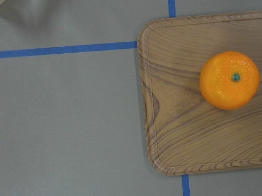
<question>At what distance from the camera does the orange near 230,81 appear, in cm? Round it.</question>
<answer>30 centimetres</answer>
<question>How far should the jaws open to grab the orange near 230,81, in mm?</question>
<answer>69 millimetres</answer>
